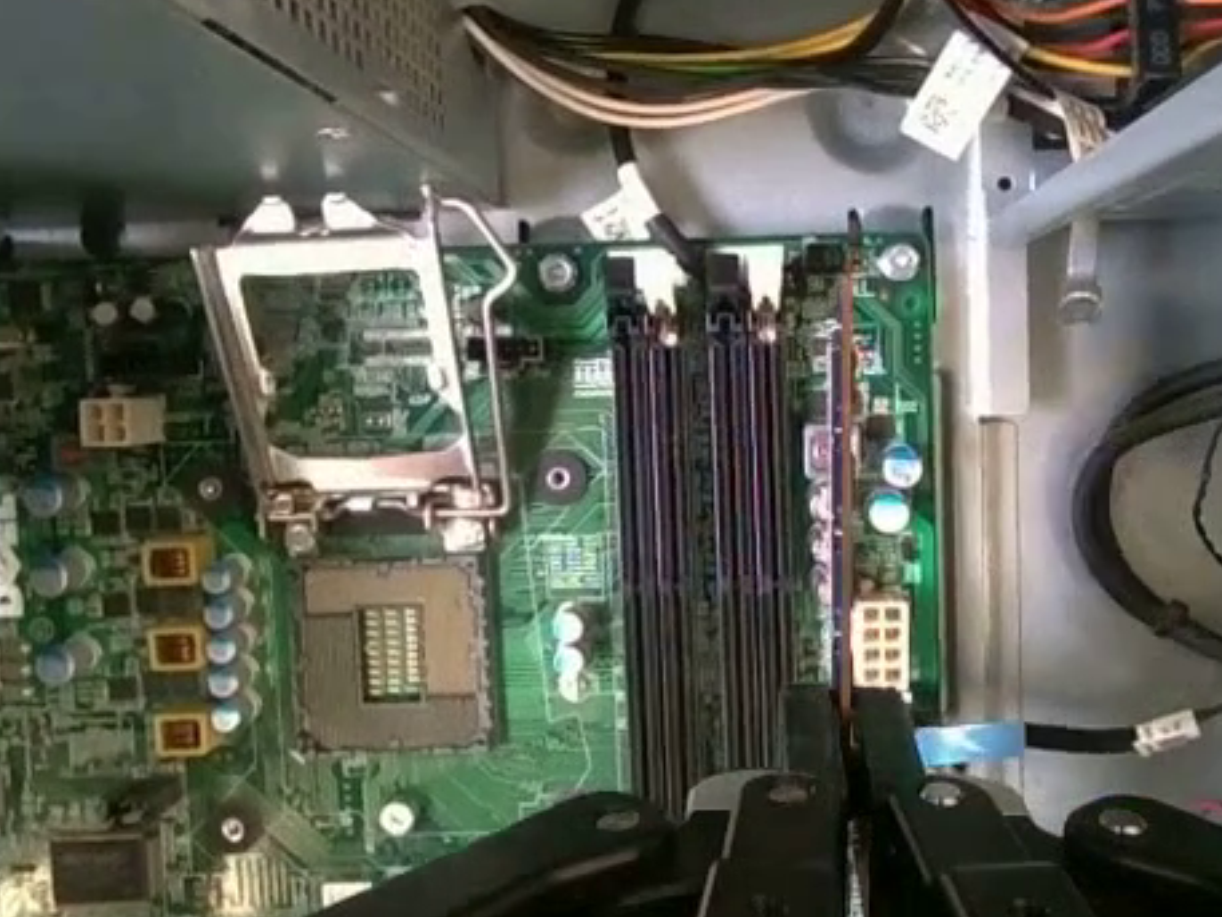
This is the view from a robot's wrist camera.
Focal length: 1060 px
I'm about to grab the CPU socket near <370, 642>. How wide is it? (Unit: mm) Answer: 40 millimeters.
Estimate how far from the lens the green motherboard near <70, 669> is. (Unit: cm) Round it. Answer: 22 centimeters.
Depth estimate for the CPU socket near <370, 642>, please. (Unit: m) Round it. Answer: 0.23 meters.
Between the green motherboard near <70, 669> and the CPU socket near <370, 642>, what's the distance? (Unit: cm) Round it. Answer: 6 centimeters.
